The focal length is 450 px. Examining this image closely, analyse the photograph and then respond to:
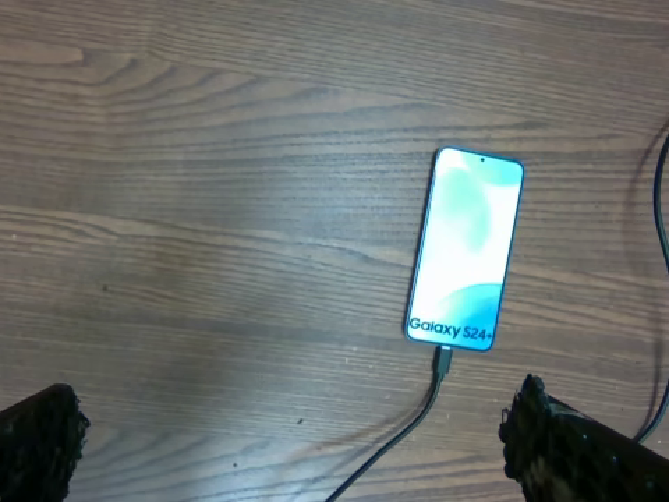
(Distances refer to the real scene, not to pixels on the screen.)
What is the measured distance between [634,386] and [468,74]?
30.6cm

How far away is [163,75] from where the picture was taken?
337mm

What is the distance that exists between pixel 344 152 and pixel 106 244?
0.20 m

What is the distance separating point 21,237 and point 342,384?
27.0 centimetres

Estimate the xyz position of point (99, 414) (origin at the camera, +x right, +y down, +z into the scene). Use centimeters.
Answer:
(-18.0, 12.5, 33.2)

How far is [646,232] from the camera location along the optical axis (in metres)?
0.41

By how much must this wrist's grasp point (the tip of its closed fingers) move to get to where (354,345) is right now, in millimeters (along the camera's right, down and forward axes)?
(23, 42, 272)

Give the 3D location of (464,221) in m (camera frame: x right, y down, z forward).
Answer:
(0.104, -0.024, 0.372)

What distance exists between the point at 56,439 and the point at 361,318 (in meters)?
0.29

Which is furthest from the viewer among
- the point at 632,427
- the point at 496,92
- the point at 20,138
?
the point at 632,427

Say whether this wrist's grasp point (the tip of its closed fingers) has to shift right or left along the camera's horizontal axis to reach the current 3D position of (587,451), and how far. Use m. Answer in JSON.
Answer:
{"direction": "right", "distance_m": 0.049}

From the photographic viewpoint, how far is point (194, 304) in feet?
1.13

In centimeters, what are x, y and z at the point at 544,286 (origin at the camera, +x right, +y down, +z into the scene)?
(17.6, 3.0, 39.5)

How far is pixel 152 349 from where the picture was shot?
339mm

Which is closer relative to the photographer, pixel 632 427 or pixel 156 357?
pixel 156 357

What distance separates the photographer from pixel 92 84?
12.91 inches

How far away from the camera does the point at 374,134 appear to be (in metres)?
0.37

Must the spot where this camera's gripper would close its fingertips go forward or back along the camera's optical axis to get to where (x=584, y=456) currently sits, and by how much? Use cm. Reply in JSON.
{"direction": "back", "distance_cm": 1.7}

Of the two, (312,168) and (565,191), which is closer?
(312,168)

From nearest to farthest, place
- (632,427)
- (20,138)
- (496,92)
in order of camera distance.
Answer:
(20,138) < (496,92) < (632,427)

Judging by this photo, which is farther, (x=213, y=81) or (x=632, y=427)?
(x=632, y=427)

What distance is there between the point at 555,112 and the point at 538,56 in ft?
0.16

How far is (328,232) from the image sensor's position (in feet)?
1.19

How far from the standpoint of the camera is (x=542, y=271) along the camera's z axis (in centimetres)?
39.4

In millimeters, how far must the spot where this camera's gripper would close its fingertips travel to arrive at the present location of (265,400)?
278

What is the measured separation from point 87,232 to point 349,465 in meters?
0.28

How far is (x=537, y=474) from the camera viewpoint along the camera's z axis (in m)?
0.09
